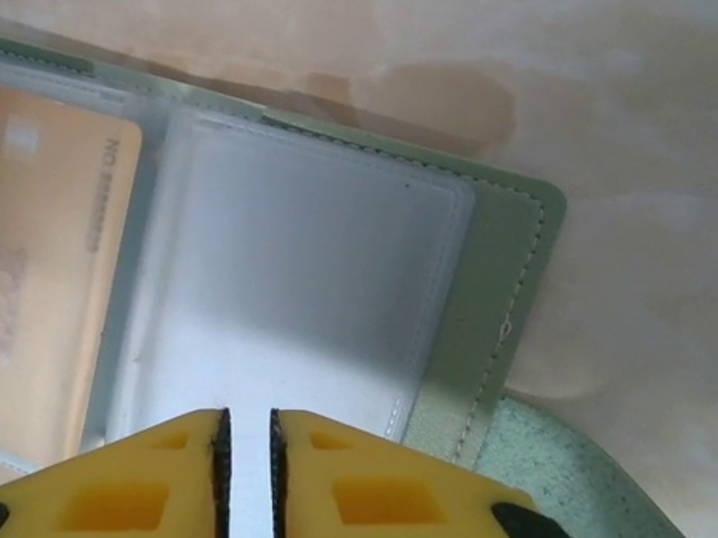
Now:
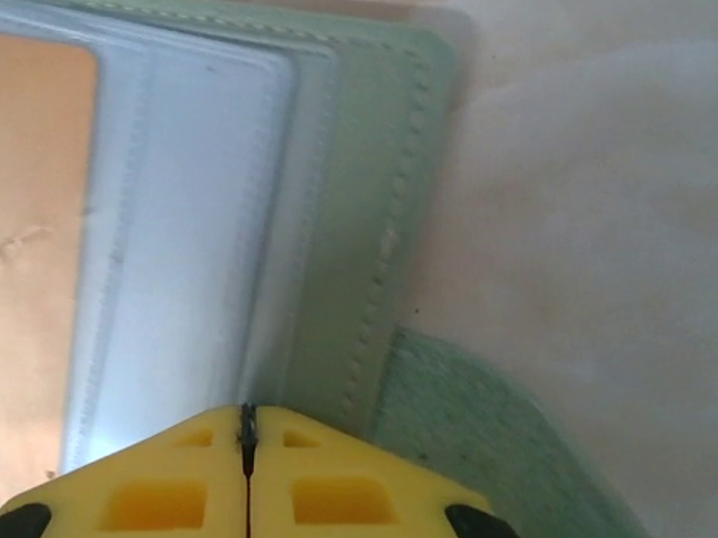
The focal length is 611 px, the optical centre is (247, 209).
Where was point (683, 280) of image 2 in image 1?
[661, 354]
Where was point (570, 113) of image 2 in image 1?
[587, 232]
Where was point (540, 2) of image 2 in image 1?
[571, 154]
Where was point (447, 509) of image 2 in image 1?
on the gripper
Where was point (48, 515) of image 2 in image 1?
on the gripper
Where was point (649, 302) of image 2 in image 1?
[637, 367]
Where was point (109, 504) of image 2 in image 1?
on the gripper
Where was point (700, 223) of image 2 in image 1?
[674, 315]
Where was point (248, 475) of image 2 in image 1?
on the gripper
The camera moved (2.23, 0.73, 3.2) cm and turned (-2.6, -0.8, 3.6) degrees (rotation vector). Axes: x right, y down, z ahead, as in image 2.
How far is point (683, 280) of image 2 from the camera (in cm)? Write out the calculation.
In image 1: (661, 354)
Lens distortion: small
Corrected for the turn = (661, 354) rotated by (2.6, 0.8, -3.6) degrees = (677, 300)
Parallax in y = 300 - 280 = 20 px
Pixels from centre = 300 - 209 = 91 px
Depth = (focal length · move down - pixels from centre · move ahead) / parallax = (611 · 0.73 - 91 · 3.2) / 20 = (446.03 - 291.2) / 20 = 154.83 / 20 = 7.7 cm
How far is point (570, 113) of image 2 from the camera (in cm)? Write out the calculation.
In image 1: (587, 232)
Lens distortion: small
Corrected for the turn = (587, 232) rotated by (2.6, 0.8, -3.6) degrees = (598, 183)
Parallax in y = 183 - 113 = 70 px
Pixels from centre = 183 - 209 = -26 px
Depth = (focal length · move down - pixels from centre · move ahead) / parallax = (611 · 0.73 - (-26) · 3.2) / 70 = (446.03 - (-83.2)) / 70 = 529.23 / 70 = 7.6 cm
